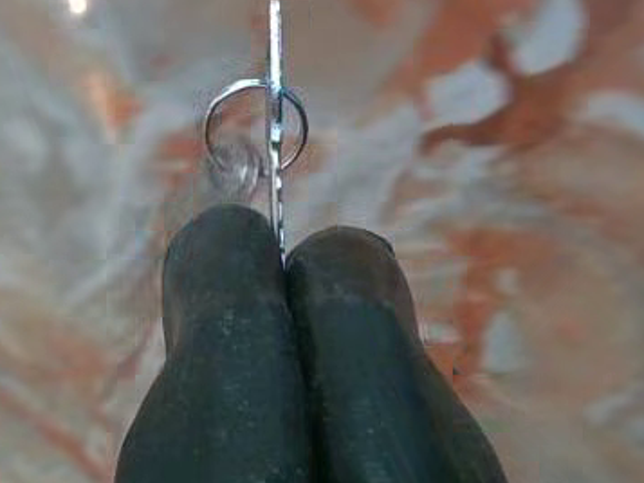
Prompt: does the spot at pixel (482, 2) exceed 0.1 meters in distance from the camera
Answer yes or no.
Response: Yes.

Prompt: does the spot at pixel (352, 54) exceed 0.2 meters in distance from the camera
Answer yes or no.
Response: Yes.

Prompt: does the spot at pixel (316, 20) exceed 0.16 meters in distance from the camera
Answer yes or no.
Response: Yes.

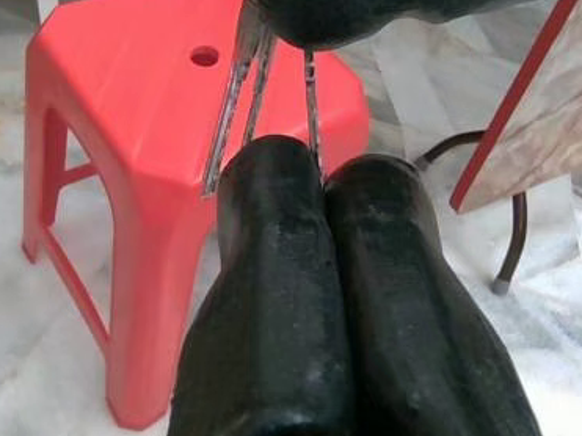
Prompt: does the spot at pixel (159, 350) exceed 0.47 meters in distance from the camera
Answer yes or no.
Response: Yes.

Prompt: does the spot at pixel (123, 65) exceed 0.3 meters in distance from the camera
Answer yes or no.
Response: Yes.

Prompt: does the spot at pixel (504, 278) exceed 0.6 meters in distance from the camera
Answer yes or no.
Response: Yes.

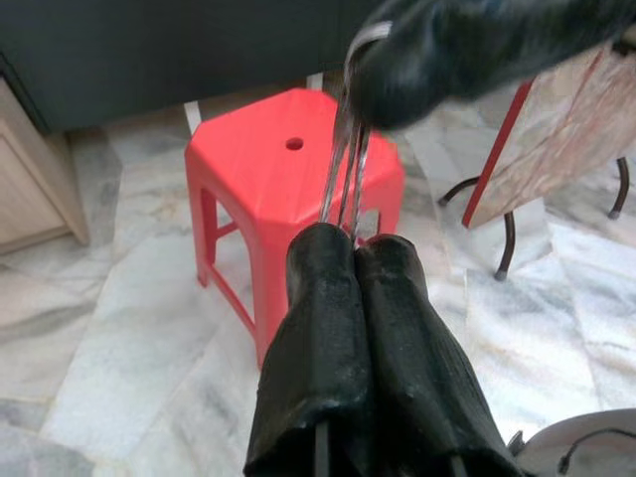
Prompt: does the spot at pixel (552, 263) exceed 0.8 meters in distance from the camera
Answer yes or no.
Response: Yes.

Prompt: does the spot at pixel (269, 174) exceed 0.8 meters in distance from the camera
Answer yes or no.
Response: No.

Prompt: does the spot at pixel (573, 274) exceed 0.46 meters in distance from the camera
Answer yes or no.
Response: Yes.

